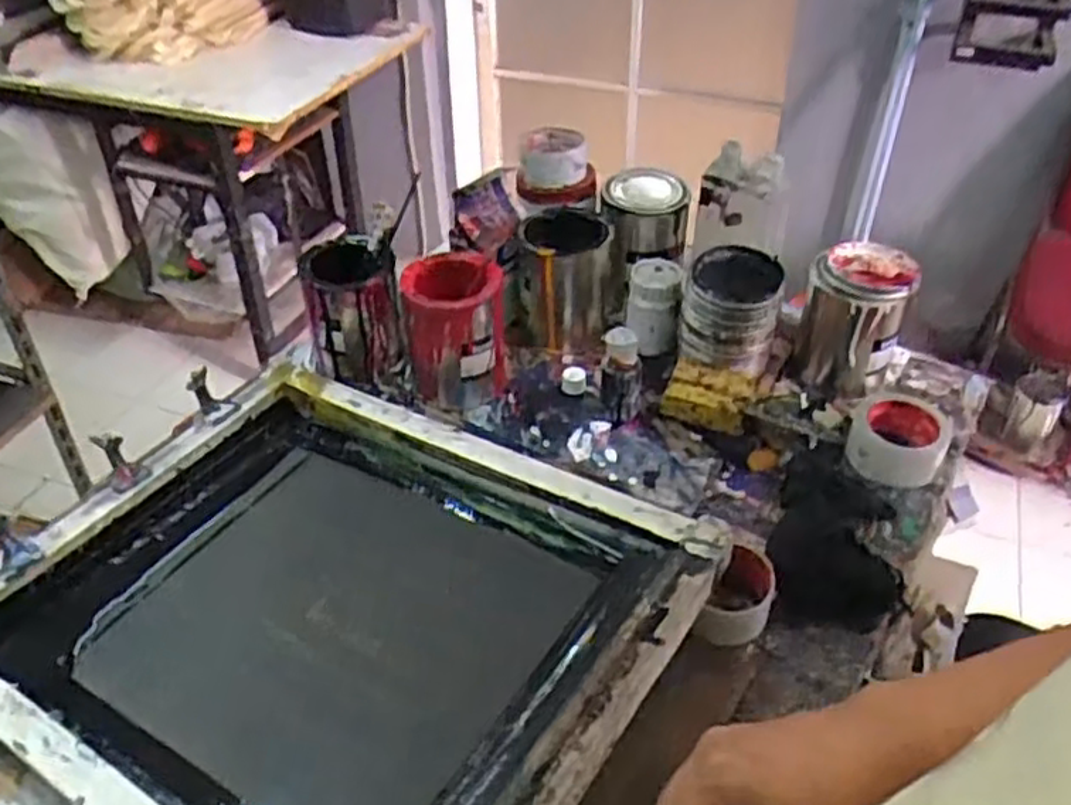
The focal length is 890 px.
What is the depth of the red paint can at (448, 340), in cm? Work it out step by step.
Opposite edges: (450, 251), (456, 413)
True span ~ 18.1 cm
Span in the image = sqrt((456 - 450)**2 + (413 - 251)**2) = 162 px
Depth = focal length * true span / span in the image = 890 * 18.1 / 162 = 99.4 cm
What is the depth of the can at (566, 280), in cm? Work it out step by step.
Opposite edges: (559, 208), (559, 354)
True span ~ 17.8 cm
Span in the image = 354 - 208 = 146 px
Depth = focal length * true span / span in the image = 890 * 17.8 / 146 = 108.5 cm
